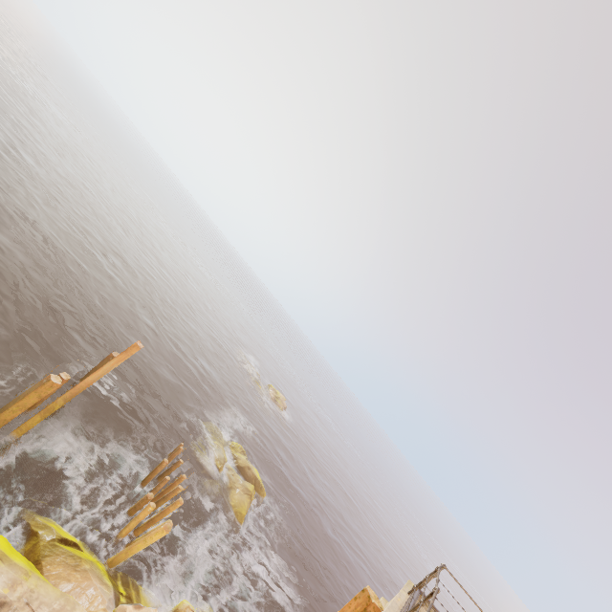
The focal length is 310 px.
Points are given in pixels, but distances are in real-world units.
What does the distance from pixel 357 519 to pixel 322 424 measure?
3182 centimetres

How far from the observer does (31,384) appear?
1370cm

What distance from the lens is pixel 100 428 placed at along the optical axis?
15.3 metres

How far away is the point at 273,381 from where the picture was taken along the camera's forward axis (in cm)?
5947

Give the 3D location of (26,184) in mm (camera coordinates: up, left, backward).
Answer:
(10901, 25008, -27359)

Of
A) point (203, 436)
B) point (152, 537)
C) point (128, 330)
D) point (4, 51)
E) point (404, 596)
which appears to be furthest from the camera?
point (4, 51)

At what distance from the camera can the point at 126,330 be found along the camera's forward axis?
80.2ft

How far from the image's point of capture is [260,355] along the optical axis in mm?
67375

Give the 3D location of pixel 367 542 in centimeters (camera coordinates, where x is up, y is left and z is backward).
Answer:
(-3055, -796, -3950)

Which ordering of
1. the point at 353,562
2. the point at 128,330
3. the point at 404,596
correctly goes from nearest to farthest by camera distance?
the point at 404,596, the point at 128,330, the point at 353,562

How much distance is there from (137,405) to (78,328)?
20.3ft

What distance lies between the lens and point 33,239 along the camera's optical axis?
22.1 metres

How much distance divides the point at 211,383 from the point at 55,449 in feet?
63.7

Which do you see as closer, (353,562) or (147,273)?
(353,562)

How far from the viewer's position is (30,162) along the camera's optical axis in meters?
31.7

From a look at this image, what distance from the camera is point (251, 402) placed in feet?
128

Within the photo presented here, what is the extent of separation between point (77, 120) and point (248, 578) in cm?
10397

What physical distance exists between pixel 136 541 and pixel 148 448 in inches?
300

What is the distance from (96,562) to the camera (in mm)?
9812

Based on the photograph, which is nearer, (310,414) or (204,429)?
(204,429)

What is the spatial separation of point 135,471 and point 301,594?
1415cm

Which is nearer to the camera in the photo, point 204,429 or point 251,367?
point 204,429

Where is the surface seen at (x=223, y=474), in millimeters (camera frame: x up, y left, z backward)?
(-11057, 5419, -20047)
